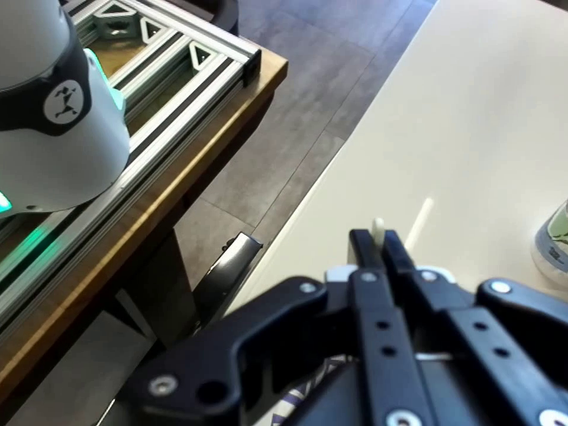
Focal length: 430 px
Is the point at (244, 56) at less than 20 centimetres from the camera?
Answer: no
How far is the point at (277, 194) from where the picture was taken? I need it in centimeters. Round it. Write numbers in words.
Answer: one hundred thirty-eight centimetres
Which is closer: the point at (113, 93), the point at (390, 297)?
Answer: the point at (390, 297)
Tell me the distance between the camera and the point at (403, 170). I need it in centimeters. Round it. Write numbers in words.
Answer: forty centimetres
